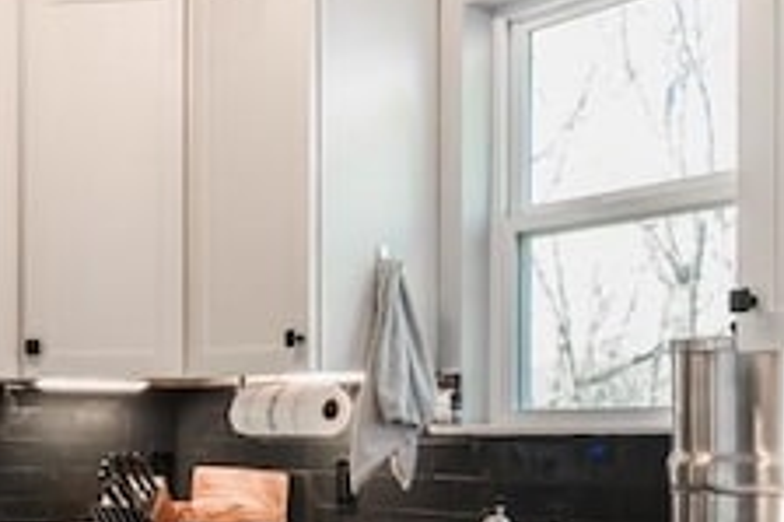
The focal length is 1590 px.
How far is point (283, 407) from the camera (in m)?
3.44
